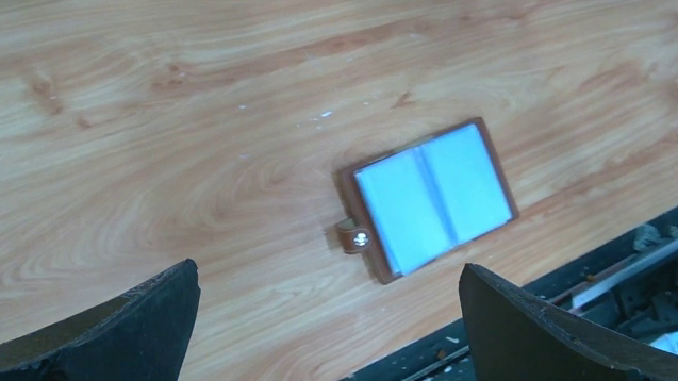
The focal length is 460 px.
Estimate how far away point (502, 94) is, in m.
0.446
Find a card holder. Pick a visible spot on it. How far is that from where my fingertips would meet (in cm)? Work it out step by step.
Where the fingertips would meet: at (328, 273), depth ≈ 14.9 cm
Card holder: at (426, 194), depth ≈ 40.2 cm
Ahead = object depth - fingertip depth = 40.2 - 14.9 = 25.3 cm
Right of the fingertips ≈ 8.3 cm
Down from the fingertips ≈ -4.0 cm
Total distance = sqrt(ahead^2 + right^2 + down^2) = sqrt(25.3^2 + 8.3^2 + (-4.0)^2) = 26.9 cm
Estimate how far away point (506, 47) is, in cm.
45.1
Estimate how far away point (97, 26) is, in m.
0.338
